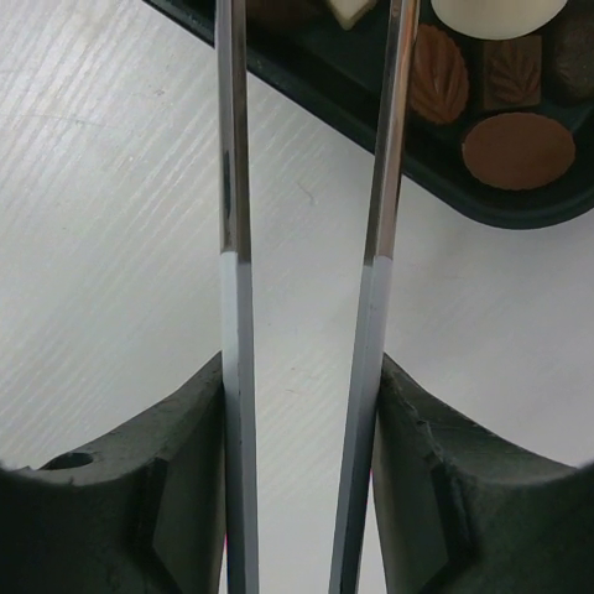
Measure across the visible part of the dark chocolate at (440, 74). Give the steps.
True span ≈ 2.6 cm
Edge pixels: (435, 122), (445, 34)
Span in the image = √((445 - 435)² + (122 - 34)²) = 89 px
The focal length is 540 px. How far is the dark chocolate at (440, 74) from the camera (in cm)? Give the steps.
Distance = focal length · true span / span in the image = 540 · 2.6 / 89 = 15.8 cm
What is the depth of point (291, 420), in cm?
23.5
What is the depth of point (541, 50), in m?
0.164
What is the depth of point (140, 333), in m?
0.224
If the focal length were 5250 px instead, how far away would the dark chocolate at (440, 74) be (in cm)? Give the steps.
Distance = focal length · true span / span in the image = 5250 · 2.6 / 89 = 153.4 cm
